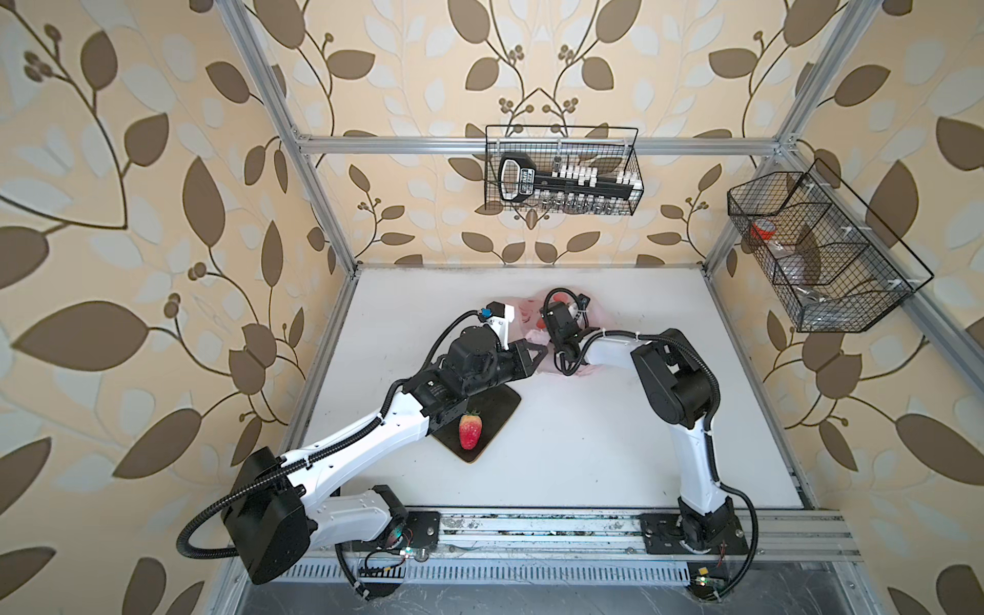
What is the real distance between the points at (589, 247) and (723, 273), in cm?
43.6
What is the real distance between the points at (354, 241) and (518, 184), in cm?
61.3
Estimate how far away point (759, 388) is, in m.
1.00
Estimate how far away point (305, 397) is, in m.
1.00
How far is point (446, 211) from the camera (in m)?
1.11
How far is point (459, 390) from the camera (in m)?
0.58
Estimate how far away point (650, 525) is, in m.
0.76
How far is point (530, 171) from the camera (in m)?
0.84
